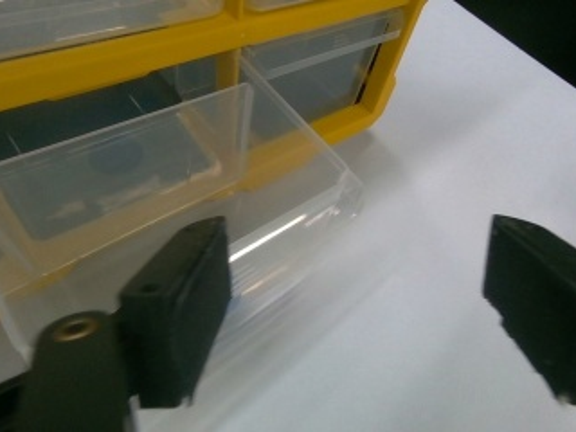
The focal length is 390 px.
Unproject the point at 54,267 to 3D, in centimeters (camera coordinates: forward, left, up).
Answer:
(19.3, 10.9, -2.4)

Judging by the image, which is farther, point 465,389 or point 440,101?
point 440,101

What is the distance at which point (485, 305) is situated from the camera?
0.246m

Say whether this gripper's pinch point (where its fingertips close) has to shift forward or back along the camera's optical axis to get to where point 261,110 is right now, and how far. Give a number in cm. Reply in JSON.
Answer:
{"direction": "forward", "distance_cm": 8.2}

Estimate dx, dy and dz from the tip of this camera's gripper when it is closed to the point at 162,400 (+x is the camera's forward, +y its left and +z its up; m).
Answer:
(-0.040, 0.042, -0.026)

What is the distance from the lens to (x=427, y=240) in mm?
269

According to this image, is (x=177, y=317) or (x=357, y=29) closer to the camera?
(x=177, y=317)

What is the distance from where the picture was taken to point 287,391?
0.660 ft

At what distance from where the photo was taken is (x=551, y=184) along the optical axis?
32.3 cm

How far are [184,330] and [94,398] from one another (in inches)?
0.79

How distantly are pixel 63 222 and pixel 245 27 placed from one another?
11.4 cm

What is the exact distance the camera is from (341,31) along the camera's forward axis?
0.209 m

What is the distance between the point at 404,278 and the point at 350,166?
97 mm

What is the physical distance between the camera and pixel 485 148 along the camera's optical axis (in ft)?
1.101

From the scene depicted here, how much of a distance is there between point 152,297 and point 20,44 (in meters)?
0.115

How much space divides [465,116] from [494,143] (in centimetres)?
3.8

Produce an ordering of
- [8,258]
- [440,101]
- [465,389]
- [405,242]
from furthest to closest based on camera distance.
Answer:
[440,101] → [405,242] → [465,389] → [8,258]

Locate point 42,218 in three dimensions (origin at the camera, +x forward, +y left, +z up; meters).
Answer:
(0.164, 0.098, -0.001)

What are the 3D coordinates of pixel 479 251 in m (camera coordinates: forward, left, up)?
(0.271, -0.138, -0.025)

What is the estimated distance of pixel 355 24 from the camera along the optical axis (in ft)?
0.704

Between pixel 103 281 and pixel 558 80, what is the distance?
497 millimetres

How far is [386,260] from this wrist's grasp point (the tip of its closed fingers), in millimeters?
151

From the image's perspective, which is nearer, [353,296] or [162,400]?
[162,400]

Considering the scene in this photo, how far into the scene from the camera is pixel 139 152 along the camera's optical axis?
0.170 m

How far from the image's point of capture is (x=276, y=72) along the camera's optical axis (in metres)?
0.194

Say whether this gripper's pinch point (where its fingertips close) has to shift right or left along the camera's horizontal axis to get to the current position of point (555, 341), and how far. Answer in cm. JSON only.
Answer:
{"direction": "right", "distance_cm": 3.2}

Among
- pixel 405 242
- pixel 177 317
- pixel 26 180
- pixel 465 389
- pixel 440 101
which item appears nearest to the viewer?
pixel 177 317
